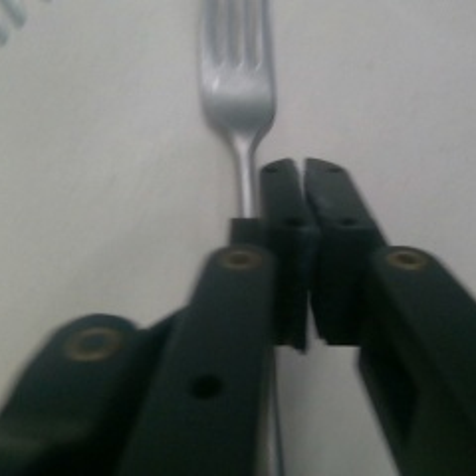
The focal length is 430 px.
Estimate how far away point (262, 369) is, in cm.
5.7
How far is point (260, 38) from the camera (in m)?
0.14
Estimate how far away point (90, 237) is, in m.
0.12
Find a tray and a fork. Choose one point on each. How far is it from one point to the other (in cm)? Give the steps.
Tray: at (465, 147), depth ~ 15.0 cm
Fork: at (238, 70), depth ~ 13.8 cm
Offset across the image ~ 8.1 cm
Depth offset = 15.0 - 13.8 = 1.2 cm
Distance = sqrt(offset across the image**2 + depth offset**2) = sqrt(8.1**2 + 1.2**2) = 8.2 cm
